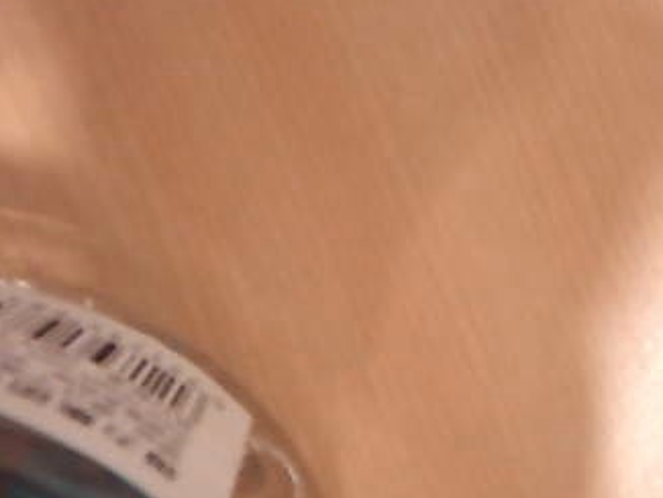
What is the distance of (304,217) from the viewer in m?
0.12

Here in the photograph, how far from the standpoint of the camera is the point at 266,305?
12.6 centimetres

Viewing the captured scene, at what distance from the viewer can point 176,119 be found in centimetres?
12.6

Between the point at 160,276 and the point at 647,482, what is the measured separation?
0.07 m

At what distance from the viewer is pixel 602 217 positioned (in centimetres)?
11.6

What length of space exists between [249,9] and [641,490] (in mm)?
81

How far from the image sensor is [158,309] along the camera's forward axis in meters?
0.13

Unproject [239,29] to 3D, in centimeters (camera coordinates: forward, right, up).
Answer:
(12.2, -1.1, 2.8)

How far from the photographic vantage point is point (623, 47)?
0.11 m

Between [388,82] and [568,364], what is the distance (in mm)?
43

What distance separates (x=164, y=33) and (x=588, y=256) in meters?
0.06

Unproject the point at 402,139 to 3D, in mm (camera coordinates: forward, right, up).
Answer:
(120, 9, 14)

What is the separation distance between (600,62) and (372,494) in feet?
0.21

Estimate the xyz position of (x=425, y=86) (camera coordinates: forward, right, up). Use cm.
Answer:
(11.8, 1.2, 2.0)

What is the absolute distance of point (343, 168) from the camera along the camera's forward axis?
0.12 meters

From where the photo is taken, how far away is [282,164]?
12.3 cm

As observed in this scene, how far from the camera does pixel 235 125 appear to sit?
0.12 m
